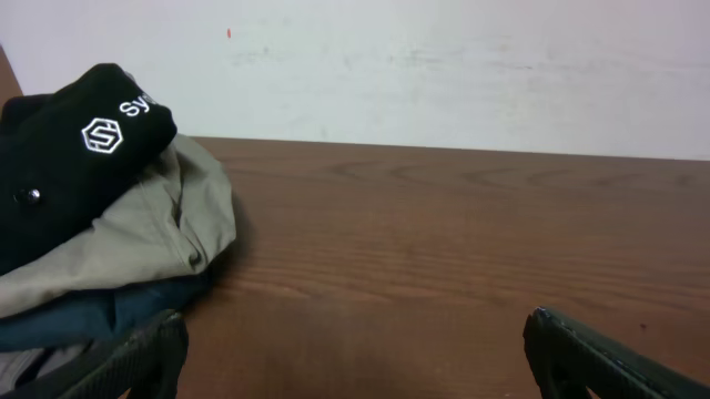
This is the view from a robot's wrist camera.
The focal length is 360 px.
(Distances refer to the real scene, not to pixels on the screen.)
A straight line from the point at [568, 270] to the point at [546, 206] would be 4.9 in long.
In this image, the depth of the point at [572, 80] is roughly 21.7 in.
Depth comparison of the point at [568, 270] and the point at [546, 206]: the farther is the point at [546, 206].
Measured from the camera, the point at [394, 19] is 20.3 in away.
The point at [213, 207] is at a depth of 11.6 in.
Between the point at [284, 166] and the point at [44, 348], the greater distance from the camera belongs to the point at [284, 166].
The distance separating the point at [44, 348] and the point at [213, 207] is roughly 5.6 in.
